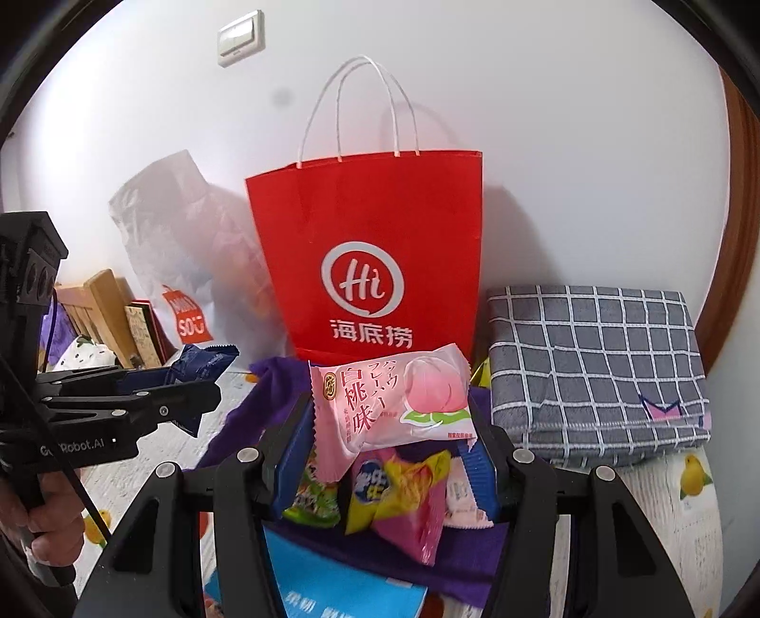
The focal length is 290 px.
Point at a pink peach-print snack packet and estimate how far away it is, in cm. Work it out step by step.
Location: (390, 400)
Opposite edges: (315, 425), (467, 400)
Size in the image = √((467 − 315)² + (425 − 400)²) = 154 px
Physical size ≈ 5.4 cm
Distance = focal length × physical size ÷ size in the image = 290 × 5.4 ÷ 154 = 10.2 cm
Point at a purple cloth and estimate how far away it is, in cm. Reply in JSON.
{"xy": [266, 395], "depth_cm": 34.3}
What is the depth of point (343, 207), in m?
0.243
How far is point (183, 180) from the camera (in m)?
0.257
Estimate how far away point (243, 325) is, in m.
0.352
